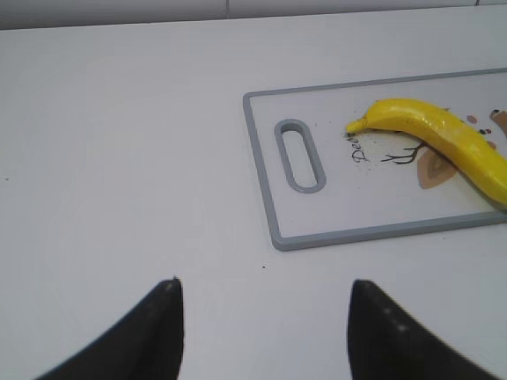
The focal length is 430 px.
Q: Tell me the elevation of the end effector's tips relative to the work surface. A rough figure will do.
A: 224 millimetres
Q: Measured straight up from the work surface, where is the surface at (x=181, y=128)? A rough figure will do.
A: 0 millimetres
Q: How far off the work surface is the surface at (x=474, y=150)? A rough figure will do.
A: 35 millimetres
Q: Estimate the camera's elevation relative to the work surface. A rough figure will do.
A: 338 millimetres
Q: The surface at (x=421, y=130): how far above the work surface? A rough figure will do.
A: 23 millimetres
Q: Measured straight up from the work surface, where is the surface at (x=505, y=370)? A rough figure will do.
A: 0 millimetres
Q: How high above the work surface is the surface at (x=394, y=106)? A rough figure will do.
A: 33 millimetres
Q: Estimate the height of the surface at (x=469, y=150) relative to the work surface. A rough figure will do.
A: 34 millimetres
